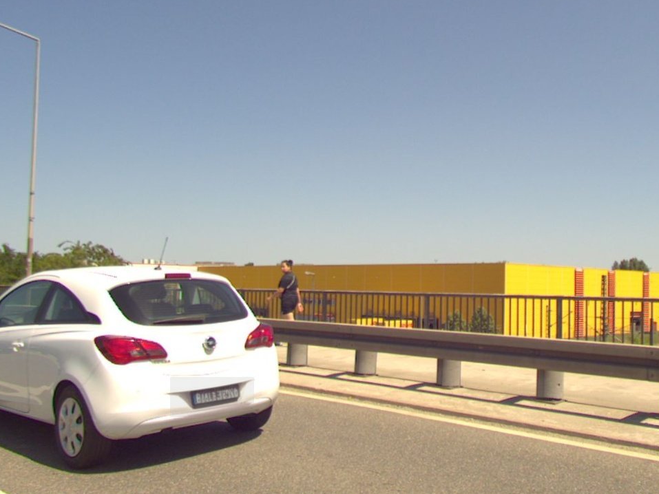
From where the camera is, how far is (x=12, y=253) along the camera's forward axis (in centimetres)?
5827

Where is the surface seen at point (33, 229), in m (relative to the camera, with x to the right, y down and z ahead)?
(-8.91, -0.52, 22.28)

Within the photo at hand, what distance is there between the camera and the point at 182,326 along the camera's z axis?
4704 mm

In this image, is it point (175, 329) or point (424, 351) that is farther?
point (424, 351)

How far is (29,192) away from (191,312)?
757 inches

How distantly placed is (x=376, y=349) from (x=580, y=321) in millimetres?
3342

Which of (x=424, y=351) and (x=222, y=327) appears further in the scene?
(x=424, y=351)

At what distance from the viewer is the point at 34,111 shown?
22340mm

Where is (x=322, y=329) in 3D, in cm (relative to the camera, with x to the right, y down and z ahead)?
(-4, 65, 555)

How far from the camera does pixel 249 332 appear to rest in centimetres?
487

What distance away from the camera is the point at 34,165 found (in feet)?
73.1

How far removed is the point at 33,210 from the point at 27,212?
0.86 feet

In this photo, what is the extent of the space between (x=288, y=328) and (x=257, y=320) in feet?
0.98

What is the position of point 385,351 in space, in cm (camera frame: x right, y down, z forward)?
(66, 119, 799)

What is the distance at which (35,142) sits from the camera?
73.2ft

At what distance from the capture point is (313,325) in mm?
5370

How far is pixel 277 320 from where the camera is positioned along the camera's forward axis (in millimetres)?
5185

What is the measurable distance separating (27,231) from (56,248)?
1652 inches

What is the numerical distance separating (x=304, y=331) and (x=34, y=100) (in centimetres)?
1980

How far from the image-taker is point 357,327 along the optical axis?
8.30 metres
